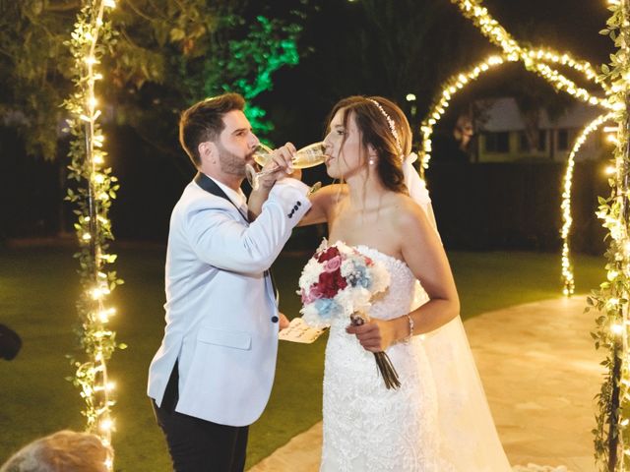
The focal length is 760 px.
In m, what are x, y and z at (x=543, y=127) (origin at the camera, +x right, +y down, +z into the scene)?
(10.80, -5.13, 35.88)

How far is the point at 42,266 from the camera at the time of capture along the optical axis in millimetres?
14883

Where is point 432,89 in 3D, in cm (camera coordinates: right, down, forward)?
(265, -330, 1716)

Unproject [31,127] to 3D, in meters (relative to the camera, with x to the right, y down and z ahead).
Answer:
(-3.60, -1.38, 9.67)

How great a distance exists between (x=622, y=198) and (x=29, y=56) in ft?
20.6

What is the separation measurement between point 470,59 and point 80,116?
1697 cm

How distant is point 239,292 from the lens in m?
2.93

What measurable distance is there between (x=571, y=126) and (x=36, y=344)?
30910 mm

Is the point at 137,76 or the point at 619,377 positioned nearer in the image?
the point at 619,377

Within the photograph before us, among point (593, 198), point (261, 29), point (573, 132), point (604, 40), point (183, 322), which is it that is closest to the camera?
point (183, 322)

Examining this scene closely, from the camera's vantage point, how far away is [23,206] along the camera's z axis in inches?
768

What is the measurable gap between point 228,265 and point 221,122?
0.64 m

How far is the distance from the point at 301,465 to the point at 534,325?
531 centimetres

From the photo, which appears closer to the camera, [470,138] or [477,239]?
[477,239]

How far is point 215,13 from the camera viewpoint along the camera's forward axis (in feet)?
34.9

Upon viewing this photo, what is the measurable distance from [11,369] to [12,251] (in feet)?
35.8

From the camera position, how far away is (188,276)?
296 cm

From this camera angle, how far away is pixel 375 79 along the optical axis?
54.5 ft

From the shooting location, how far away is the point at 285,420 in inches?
231

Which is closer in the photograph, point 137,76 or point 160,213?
point 137,76

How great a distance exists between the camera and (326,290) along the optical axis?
2.77m

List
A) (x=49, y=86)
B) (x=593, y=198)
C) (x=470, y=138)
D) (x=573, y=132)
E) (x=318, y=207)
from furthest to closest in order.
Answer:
(x=573, y=132), (x=470, y=138), (x=593, y=198), (x=49, y=86), (x=318, y=207)

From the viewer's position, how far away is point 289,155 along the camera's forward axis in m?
2.81
